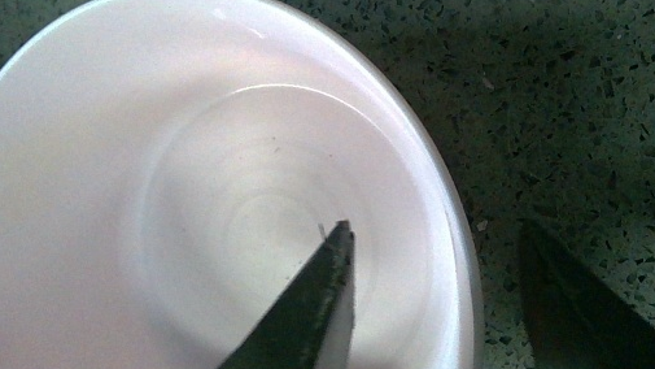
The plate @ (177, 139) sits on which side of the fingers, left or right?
left

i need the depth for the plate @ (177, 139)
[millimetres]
137 millimeters

